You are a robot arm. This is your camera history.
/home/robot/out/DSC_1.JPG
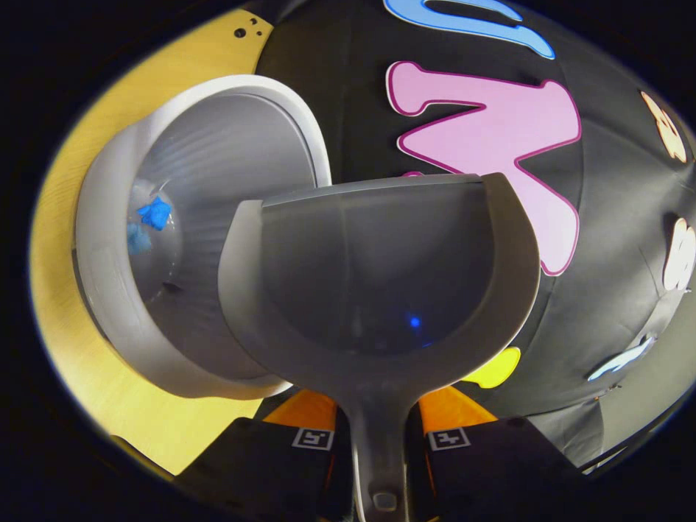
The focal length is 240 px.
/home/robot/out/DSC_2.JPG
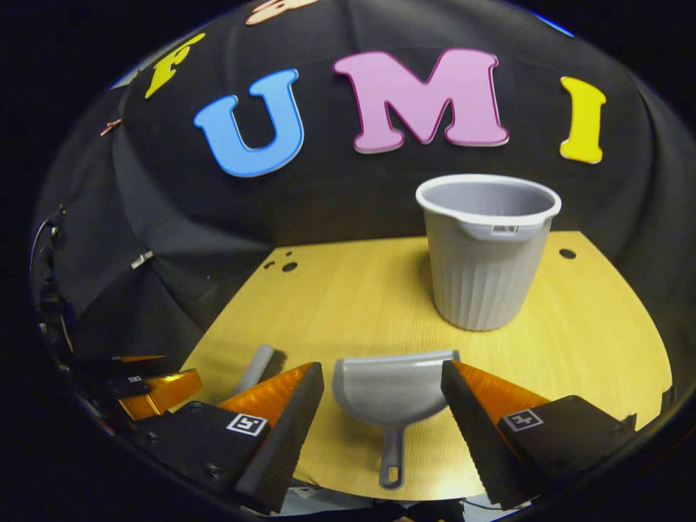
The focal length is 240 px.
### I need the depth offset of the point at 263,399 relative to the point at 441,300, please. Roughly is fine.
-274 mm.

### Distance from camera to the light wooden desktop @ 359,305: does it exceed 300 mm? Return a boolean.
True

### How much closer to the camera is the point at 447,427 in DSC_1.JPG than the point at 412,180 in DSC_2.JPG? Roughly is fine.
448 mm.

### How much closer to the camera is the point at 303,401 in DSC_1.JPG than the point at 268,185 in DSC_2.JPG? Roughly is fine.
504 mm.

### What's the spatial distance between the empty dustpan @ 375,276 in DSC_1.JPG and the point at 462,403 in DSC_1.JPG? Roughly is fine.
99 mm.

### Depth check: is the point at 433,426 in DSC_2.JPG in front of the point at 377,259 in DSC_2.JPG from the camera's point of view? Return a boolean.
True

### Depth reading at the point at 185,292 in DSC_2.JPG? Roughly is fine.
735 mm.

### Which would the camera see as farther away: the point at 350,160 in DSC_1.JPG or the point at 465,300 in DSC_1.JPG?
The point at 350,160 in DSC_1.JPG.

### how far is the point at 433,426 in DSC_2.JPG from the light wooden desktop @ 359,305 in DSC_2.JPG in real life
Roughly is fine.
320 mm.

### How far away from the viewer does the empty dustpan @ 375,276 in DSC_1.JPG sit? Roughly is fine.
147 mm.

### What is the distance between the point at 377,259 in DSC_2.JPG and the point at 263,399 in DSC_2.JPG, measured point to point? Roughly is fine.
558 mm.

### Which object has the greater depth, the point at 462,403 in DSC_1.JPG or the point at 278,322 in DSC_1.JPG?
The point at 278,322 in DSC_1.JPG.

